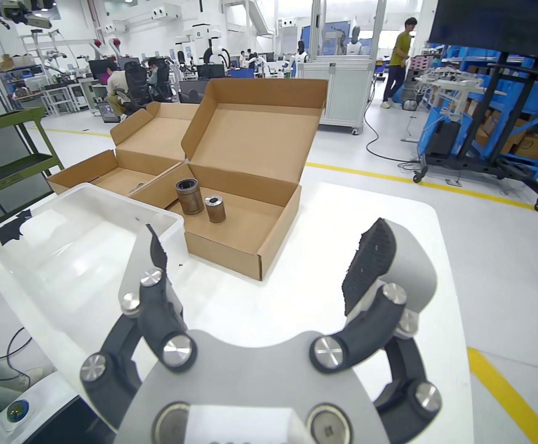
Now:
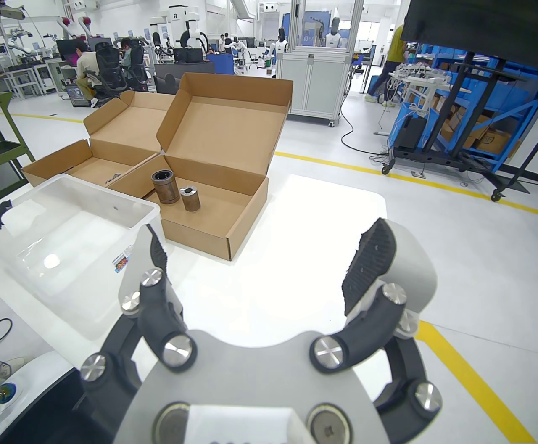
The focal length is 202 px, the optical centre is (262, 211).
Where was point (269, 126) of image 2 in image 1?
[301, 130]
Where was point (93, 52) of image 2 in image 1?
[122, 71]
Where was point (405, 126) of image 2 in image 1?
[437, 132]
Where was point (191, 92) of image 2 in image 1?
[217, 99]
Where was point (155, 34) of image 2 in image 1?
[180, 52]
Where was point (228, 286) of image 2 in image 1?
[259, 312]
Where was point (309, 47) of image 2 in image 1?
[330, 56]
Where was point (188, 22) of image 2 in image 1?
[211, 39]
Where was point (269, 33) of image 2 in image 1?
[287, 48]
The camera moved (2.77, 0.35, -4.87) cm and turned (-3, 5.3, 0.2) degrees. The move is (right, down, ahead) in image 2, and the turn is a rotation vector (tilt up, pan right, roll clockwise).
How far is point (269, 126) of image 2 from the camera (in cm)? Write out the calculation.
Same point in image 1: (301, 130)
Lens distortion: small
Corrected for the turn = (301, 130) rotated by (3, -5.3, -0.2) degrees = (282, 119)
Disparity in x = 282 − 269 = 13 px
Pixels from centre = 282 − 262 = 20 px
Depth = (focal length × move right − pixels from centre × move ahead) / disparity = (202 × 2.77 − 20 × (-4.87)) / 13 = (559.54 − (-97.4)) / 13 = 656.94 / 13 = 50.5 cm
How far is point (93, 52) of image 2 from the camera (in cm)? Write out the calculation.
Same point in image 1: (122, 71)
Lens distortion: too large to triangulate
Depth ≈ 259.6 cm
